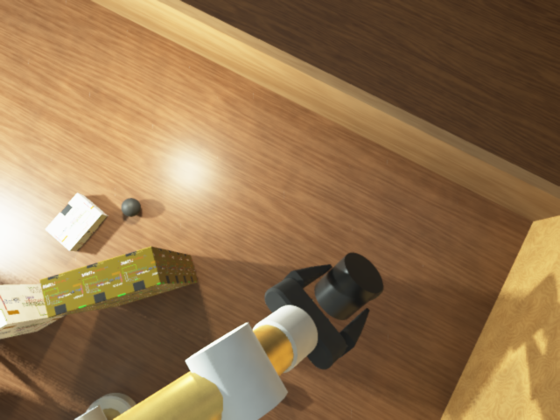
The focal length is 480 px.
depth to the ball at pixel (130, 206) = 98.7 centimetres
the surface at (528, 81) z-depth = 181.1 centimetres
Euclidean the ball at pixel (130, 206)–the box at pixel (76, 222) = 11.7 centimetres
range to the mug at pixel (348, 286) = 71.8 centimetres
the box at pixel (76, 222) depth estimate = 99.0 centimetres
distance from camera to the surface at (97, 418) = 83.3 centimetres
